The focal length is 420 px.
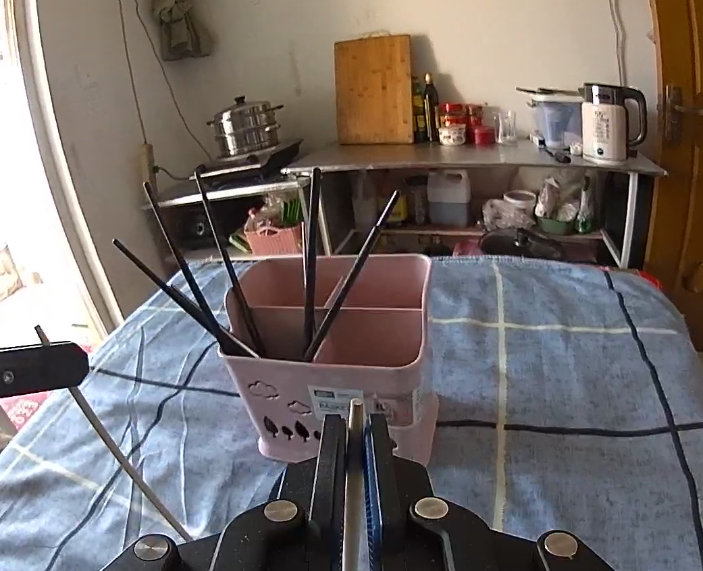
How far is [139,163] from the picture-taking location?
146.3 cm

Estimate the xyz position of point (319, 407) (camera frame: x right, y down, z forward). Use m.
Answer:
(-0.023, 0.085, 0.283)

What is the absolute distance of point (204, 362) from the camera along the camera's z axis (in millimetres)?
457

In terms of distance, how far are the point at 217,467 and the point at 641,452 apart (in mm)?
357

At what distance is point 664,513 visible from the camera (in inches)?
7.92

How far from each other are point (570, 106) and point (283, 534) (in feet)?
4.749

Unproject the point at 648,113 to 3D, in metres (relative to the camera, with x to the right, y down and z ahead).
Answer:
(1.112, -0.684, 1.175)

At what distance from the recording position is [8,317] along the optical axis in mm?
2595

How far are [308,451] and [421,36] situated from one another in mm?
1565

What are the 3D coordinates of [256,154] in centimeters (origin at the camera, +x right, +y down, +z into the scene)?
(-33.6, -47.0, 140.9)

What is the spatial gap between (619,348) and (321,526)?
1.375ft

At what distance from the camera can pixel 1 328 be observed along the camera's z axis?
2.417 metres

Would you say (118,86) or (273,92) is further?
(273,92)

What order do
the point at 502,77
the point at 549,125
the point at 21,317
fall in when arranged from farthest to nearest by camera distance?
the point at 21,317
the point at 502,77
the point at 549,125

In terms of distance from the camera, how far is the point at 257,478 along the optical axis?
0.306 meters

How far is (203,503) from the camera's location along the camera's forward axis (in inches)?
11.27

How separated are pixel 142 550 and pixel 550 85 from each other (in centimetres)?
169.9

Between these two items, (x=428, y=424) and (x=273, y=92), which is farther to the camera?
(x=273, y=92)

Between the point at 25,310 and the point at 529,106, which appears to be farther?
the point at 25,310

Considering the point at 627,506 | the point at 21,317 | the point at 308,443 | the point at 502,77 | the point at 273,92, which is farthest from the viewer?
the point at 21,317

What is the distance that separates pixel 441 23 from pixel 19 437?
170.9 centimetres

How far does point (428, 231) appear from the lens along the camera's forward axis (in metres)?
1.578

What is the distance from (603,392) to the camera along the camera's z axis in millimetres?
325
